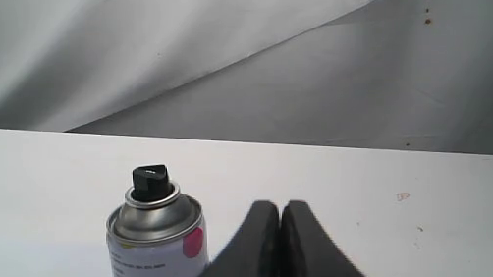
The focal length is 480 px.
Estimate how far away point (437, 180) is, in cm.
61.1
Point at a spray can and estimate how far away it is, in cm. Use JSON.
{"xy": [155, 248], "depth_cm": 28.3}
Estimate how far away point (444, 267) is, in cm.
45.4
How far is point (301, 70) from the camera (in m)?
0.992
